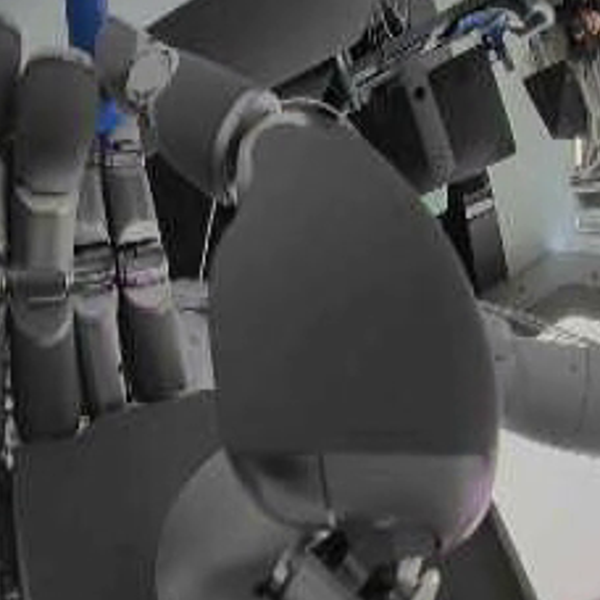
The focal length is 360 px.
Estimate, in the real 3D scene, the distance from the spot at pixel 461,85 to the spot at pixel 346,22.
~804mm
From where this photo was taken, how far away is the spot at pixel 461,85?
~1018mm
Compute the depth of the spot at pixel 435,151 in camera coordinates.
~1102mm
